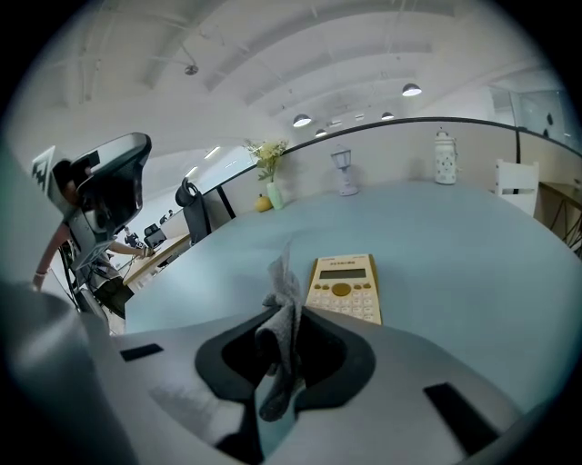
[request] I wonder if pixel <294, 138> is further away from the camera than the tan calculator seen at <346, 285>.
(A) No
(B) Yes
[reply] B
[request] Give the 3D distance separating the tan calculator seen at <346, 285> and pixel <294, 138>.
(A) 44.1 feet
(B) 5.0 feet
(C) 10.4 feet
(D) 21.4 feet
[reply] D
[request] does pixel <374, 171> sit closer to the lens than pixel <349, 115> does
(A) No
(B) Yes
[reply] B
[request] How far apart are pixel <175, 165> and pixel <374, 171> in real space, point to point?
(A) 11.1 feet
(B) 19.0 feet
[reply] B
